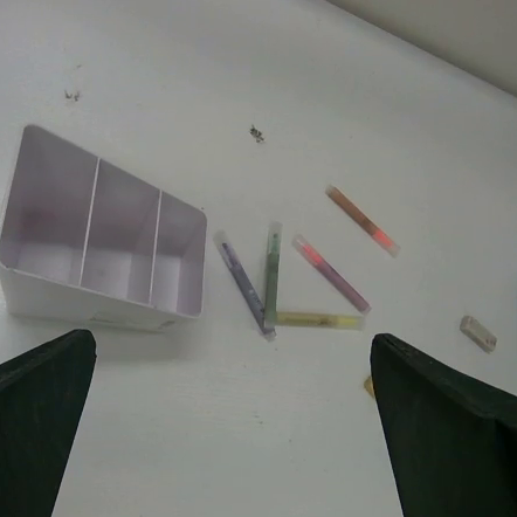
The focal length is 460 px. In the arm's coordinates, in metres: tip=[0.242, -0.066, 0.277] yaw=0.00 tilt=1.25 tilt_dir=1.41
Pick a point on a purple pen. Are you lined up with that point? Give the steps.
Purple pen: at (304, 248)
Spot straight below the gripper: (97, 402)
Gap right in the image: about 0.200 m
Gap up in the image: about 0.174 m
Image right, in the arm's axes = (cos(yaw), sin(yaw)) = (cos(0.00), sin(0.00)) = (1.000, 0.000)
Image up, in the arm's axes = (-sin(yaw), cos(yaw)) = (0.000, 1.000)
Move = gap right * image right + gap up * image up = 0.200 * (1.000, 0.000) + 0.174 * (0.000, 1.000) = (0.200, 0.174) m
New position = tip + move = (0.242, -0.066) + (0.200, 0.174) = (0.442, 0.108) m
Length of the move = sqrt(0.200^2 + 0.174^2) = 0.265 m
Lined up (within 0.02 m)? 0.265 >= 0.02, so no
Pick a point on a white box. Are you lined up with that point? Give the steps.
White box: at (96, 246)
Spot straight below the gripper: (97, 402)
Gap right in the image: about -0.017 m
Gap up in the image: about 0.132 m
Image right, in the arm's axes = (cos(yaw), sin(yaw)) = (cos(0.00), sin(0.00)) = (1.000, 0.000)
Image up, in the arm's axes = (-sin(yaw), cos(yaw)) = (0.000, 1.000)
Move = gap right * image right + gap up * image up = -0.017 * (1.000, 0.000) + 0.132 * (0.000, 1.000) = (-0.017, 0.132) m
New position = tip + move = (0.242, -0.066) + (-0.017, 0.132) = (0.225, 0.066) m
Length of the move = sqrt((-0.017)^2 + 0.132^2) = 0.133 m
Lined up (within 0.02 m)? 0.133 >= 0.02, so no
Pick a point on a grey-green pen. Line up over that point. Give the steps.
Grey-green pen: at (276, 228)
Spot straight below the gripper: (97, 402)
Gap right in the image: about 0.164 m
Gap up in the image: about 0.190 m
Image right, in the arm's axes = (cos(yaw), sin(yaw)) = (cos(0.00), sin(0.00)) = (1.000, 0.000)
Image up, in the arm's axes = (-sin(yaw), cos(yaw)) = (0.000, 1.000)
Move = gap right * image right + gap up * image up = 0.164 * (1.000, 0.000) + 0.190 * (0.000, 1.000) = (0.164, 0.190) m
New position = tip + move = (0.242, -0.066) + (0.164, 0.190) = (0.406, 0.124) m
Length of the move = sqrt(0.164^2 + 0.190^2) = 0.251 m
Lined up to begin with (within 0.02 m)? 0.251 >= 0.02, so no
